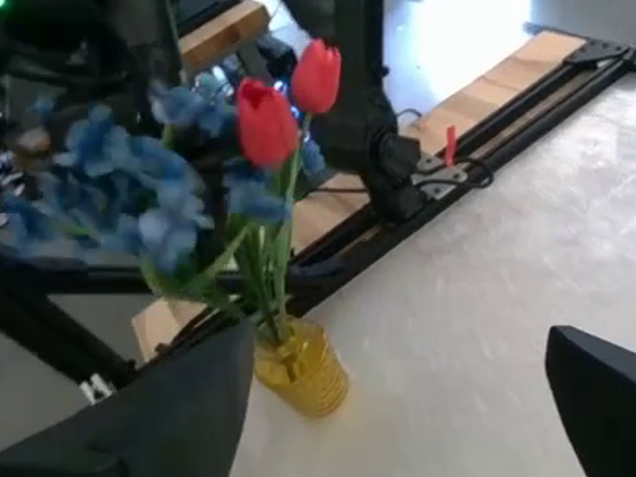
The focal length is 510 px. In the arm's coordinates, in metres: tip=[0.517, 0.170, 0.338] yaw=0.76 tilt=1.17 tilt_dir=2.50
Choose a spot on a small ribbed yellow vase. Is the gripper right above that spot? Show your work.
Small ribbed yellow vase: pixel (297, 370)
Spot straight below the gripper: below the picture
Gap right in the picture ≈ -0.166 m
Gap up in the picture ≈ 0.176 m
Picture right, in the arm's axes = (cos(yaw), sin(yaw)) = (cos(0.76), sin(0.76)) = (0.725, 0.689)
Picture up, in the arm's axes = (-sin(yaw), cos(yaw)) = (-0.689, 0.725)
Move = gap right × picture right + gap up × picture up = -0.166 × (0.725, 0.689) + 0.176 × (-0.689, 0.725) = (-0.242, 0.013) m
Goal = tip + move = (0.517, 0.170) + (-0.242, 0.013) = (0.275, 0.183) m
Length of the move = √((-0.242)² + 0.013²) = 0.242 m
Lined up (within 0.02 m)? 0.242 ≥ 0.02, so no
